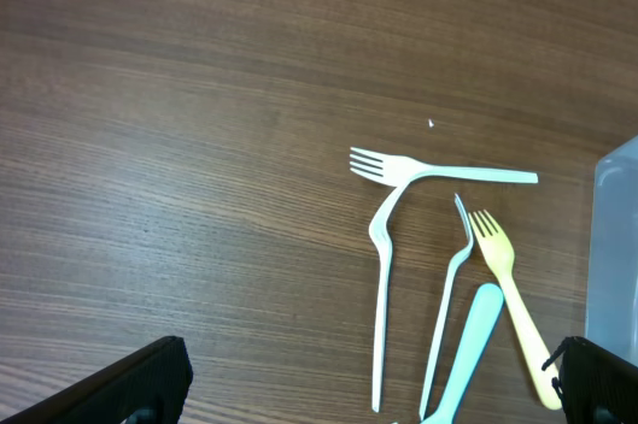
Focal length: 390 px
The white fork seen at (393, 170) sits 241 mm from the gripper's fingertips.
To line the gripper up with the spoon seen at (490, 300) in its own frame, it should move 88 mm to the right and 120 mm down.
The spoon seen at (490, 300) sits 230 mm from the gripper's fingertips.
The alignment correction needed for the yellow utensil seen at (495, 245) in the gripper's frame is 95 mm to the right and 86 mm down.
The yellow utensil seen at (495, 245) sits 240 mm from the gripper's fingertips.
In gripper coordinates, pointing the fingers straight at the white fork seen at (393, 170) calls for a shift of 13 mm to the right and 35 mm down.
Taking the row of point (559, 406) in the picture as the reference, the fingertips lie above it.
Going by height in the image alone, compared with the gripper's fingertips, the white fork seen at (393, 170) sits higher.
